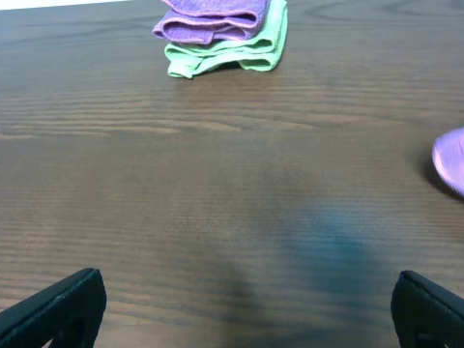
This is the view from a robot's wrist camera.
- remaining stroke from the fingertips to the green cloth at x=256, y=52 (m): 0.315
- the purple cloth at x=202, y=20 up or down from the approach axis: up
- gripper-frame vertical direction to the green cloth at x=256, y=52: up
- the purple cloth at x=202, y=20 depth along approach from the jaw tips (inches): 12.4
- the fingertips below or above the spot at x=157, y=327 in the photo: above
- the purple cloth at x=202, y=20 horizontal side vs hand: left
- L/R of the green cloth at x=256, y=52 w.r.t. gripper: right
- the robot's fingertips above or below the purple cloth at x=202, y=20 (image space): below
